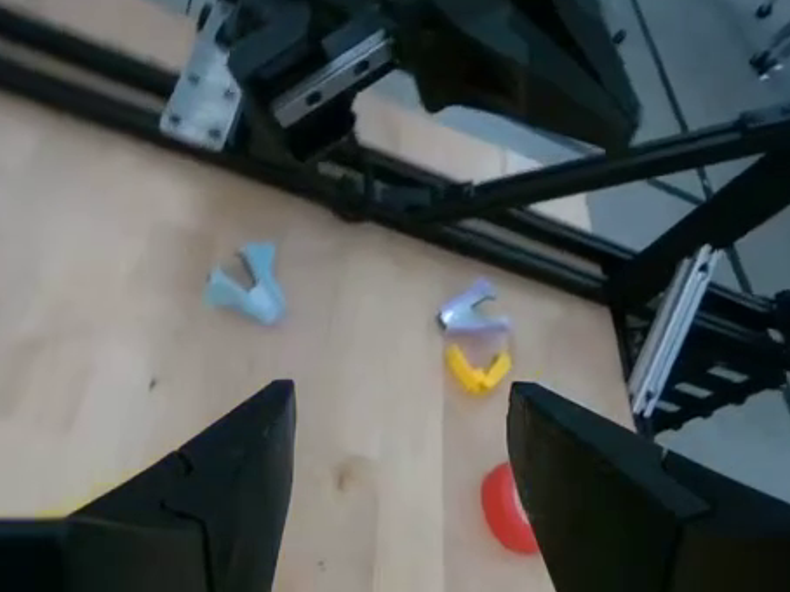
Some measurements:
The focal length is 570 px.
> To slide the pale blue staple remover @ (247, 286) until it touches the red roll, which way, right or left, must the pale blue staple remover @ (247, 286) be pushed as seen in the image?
right
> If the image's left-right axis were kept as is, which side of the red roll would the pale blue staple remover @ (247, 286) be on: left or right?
left
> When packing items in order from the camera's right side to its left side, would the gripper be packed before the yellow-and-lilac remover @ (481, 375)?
no
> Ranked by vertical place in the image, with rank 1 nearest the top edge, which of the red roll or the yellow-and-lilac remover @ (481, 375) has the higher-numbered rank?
the red roll
